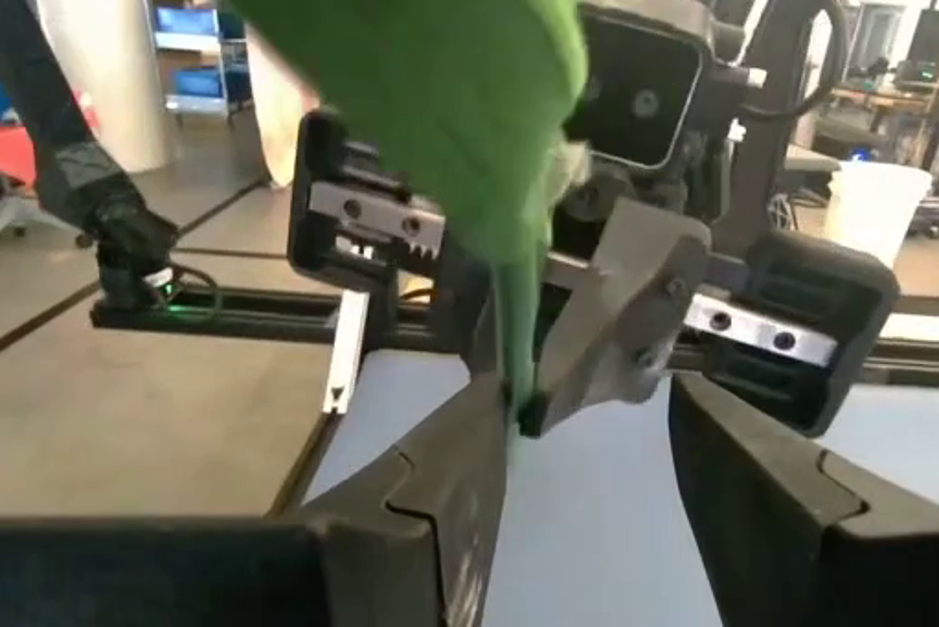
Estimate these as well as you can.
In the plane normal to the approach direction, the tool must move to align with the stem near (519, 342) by 0.5 inches left and 0.4 inches up.
